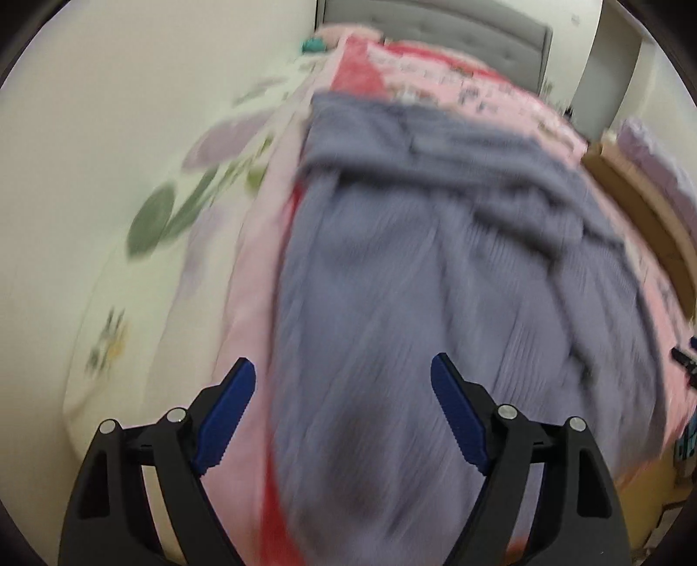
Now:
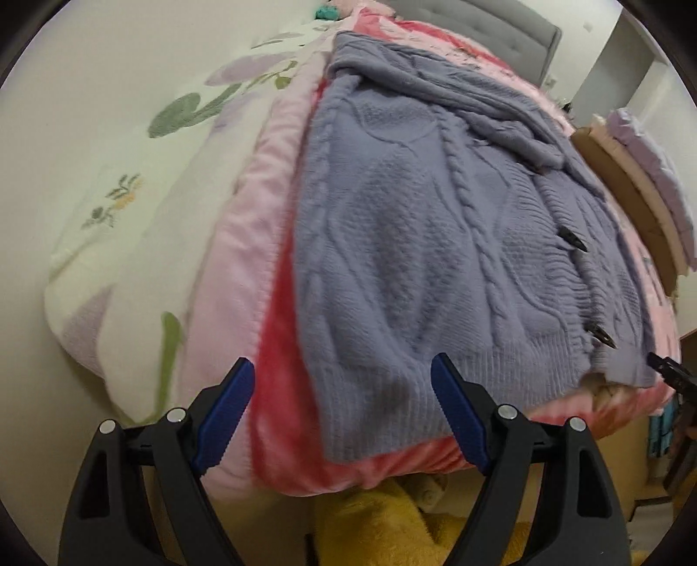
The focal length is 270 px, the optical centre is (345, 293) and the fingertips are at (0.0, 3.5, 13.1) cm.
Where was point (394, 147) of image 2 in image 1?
[374, 319]
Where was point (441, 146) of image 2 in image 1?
[438, 283]
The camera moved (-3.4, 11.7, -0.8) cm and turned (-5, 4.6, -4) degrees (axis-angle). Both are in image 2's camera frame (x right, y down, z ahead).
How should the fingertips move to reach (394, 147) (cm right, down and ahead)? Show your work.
Match in image 1: (374, 319)
Lens distortion: too large to triangulate
Depth ≈ 19.1 cm
Right of the camera ≈ 3.9 cm
Down from the camera ≈ -11.8 cm
Offset = (right, down, depth) - fingertips = (3.9, -11.8, 19.1) - (0.0, 3.5, 13.1) = (3.9, -15.3, 6.0) cm
Would the fingertips close on that exact spot? no
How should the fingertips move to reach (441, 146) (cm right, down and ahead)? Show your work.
Match in image 1: (438, 283)
Lens distortion: too large to triangulate
Depth ≈ 21.1 cm
Right of the camera ≈ 8.9 cm
Down from the camera ≈ -13.6 cm
Offset = (right, down, depth) - fingertips = (8.9, -13.6, 21.1) - (0.0, 3.5, 13.1) = (8.9, -17.1, 8.0) cm
Would the fingertips close on that exact spot? no
